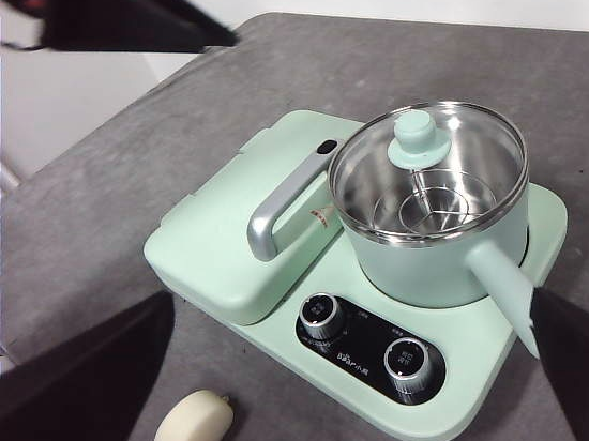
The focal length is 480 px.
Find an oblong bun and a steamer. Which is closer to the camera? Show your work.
Oblong bun: at (194, 421), depth ≈ 39.1 cm
Steamer: at (428, 256), depth ≈ 34.1 cm
Compare the depths: 34.1 < 39.1
Closer: steamer
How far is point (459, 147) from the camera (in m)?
0.410
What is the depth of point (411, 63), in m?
0.766
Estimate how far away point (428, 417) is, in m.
0.332
